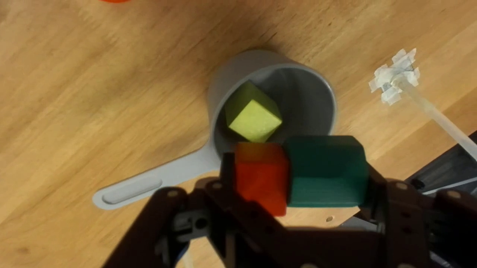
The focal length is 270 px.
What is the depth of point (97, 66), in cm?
18.6
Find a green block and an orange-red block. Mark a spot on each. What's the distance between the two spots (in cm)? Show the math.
Green block: at (328, 164), depth: about 13.7 cm
Orange-red block: at (262, 165), depth: about 14.0 cm
Difference in the image plane: about 3.3 cm
Depth difference = 14.0 - 13.7 = 0.3 cm
Distance = sqrt(difference in the image plane^2 + depth difference^2) = sqrt(3.3^2 + 0.3^2) = 3.3 cm
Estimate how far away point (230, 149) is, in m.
0.207
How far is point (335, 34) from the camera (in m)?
0.215
